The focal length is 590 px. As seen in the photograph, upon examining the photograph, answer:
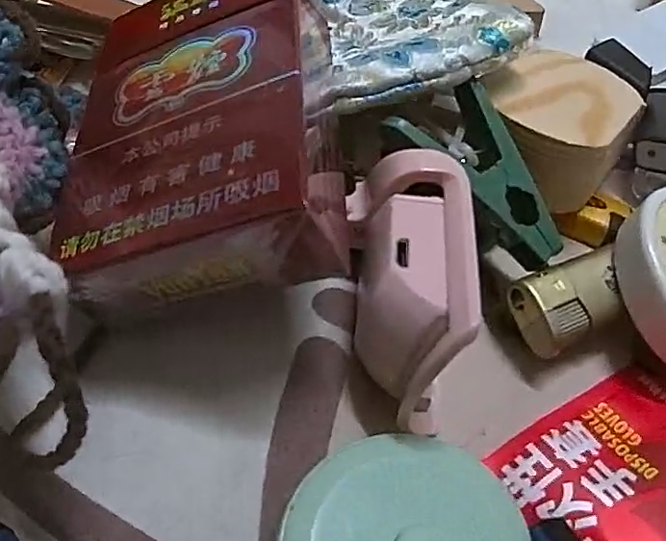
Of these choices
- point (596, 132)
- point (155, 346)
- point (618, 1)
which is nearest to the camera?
point (155, 346)

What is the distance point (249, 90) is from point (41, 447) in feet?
0.263

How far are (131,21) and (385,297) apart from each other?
98 mm

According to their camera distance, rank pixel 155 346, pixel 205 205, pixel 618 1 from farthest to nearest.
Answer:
pixel 618 1
pixel 155 346
pixel 205 205

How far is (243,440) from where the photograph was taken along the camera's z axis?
0.110m

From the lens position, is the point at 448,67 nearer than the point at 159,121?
No

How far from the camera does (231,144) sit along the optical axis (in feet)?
0.330

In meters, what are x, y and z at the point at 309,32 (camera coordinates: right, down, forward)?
(-0.004, -0.051, 0.120)

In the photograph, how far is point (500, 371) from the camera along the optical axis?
135mm

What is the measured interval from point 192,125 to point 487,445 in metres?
0.088

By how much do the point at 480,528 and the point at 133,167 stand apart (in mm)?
93

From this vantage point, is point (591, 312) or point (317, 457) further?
point (591, 312)

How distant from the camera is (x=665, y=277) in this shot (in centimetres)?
12.3

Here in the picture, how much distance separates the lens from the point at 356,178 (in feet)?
0.459

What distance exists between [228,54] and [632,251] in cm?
10.2

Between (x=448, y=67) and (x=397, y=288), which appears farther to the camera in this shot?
(x=448, y=67)

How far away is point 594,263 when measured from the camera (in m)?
0.141

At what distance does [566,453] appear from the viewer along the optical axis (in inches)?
4.63

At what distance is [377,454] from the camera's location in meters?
0.103

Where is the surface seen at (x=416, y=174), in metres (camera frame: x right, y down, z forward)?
(0.017, -0.020, 0.120)

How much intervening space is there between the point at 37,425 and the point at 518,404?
0.105 meters

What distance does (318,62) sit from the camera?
0.122 m

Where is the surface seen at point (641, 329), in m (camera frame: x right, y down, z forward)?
(0.075, 0.012, 0.130)
